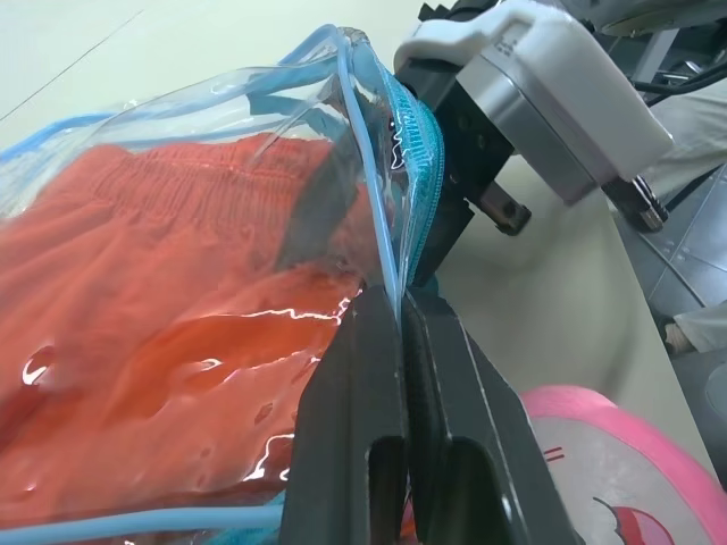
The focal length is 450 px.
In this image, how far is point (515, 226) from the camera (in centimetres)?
19.2

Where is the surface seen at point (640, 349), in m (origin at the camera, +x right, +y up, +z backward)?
(0.127, -0.034, -0.204)

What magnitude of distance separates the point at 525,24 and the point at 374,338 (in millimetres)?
94

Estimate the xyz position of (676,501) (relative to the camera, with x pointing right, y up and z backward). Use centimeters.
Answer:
(8.3, -6.1, -11.8)

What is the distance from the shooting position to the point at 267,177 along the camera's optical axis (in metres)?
0.17

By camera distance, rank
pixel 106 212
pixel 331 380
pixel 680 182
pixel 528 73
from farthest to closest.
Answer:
pixel 680 182, pixel 106 212, pixel 528 73, pixel 331 380

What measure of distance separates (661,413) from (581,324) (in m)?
0.05

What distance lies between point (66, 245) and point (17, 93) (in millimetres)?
338

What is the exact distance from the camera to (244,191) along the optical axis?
6.58 inches

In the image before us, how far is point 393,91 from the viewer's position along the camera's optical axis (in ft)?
0.38

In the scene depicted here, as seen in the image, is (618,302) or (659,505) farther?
(618,302)

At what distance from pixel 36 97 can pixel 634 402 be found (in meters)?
0.49

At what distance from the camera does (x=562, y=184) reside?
4.74 inches

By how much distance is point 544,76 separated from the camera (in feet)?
0.36

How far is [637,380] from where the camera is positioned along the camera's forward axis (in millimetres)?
194

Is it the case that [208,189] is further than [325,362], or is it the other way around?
[208,189]

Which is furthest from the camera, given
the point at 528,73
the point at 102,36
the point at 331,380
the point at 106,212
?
the point at 102,36

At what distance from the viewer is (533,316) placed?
0.21 metres

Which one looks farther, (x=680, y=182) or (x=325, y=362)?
(x=680, y=182)

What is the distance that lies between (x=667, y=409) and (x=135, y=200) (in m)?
0.23

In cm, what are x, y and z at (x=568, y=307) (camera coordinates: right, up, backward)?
(10.1, -1.6, -21.9)

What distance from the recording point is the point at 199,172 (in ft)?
0.57

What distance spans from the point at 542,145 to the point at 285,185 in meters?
0.09
